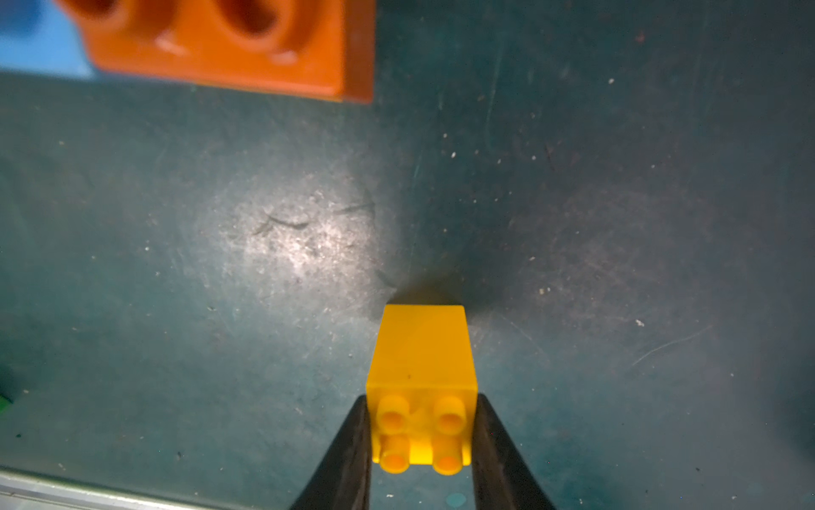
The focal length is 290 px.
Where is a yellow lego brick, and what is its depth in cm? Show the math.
Location: (422, 385)
Opposite edges: (366, 388), (477, 390)
Span in pixels = √((477 − 366)² + (390 − 388)²) = 111 px
True span ≈ 3.2 cm
Depth = focal length × true span ÷ span in pixels = 290 × 3.2 ÷ 111 = 8.4 cm
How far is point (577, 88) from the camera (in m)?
0.087
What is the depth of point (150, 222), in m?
0.105
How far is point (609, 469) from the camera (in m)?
0.153
